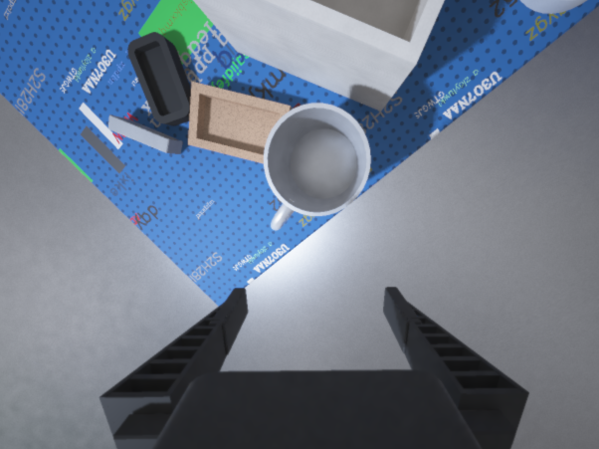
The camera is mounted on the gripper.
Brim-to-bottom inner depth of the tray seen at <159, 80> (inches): 0.3in
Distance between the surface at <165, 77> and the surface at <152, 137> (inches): 2.6in
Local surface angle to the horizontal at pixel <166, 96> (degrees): 0 degrees
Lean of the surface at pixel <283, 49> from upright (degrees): 0 degrees
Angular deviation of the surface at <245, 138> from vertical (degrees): 90 degrees
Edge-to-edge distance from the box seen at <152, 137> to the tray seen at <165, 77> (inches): 0.5in
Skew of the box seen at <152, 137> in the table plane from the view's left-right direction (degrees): 21 degrees
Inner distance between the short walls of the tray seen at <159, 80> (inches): 2.5in
